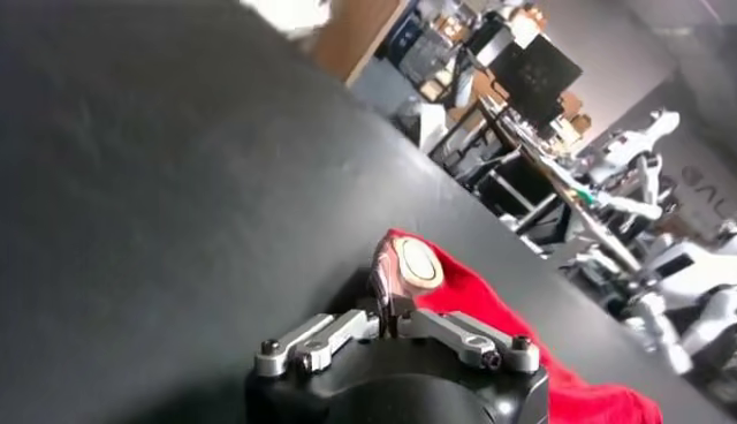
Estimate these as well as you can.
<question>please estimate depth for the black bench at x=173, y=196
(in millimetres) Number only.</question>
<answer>205</answer>
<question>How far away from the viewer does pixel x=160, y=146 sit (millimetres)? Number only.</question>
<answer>224</answer>
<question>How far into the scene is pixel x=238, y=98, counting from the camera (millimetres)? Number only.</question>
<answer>328</answer>
